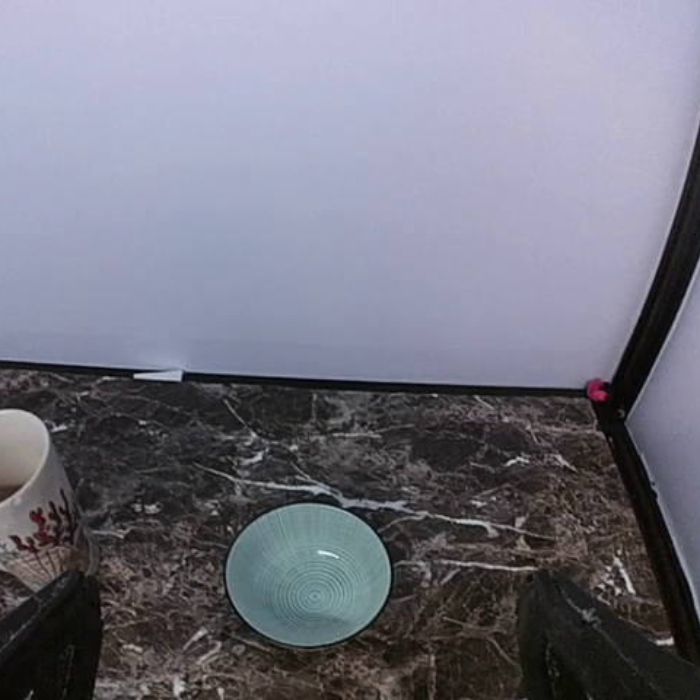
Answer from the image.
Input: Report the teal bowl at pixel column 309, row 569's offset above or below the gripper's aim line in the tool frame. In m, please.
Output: Down by 0.203 meters
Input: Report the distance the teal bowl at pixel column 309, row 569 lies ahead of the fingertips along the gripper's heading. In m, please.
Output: Approx. 0.178 meters
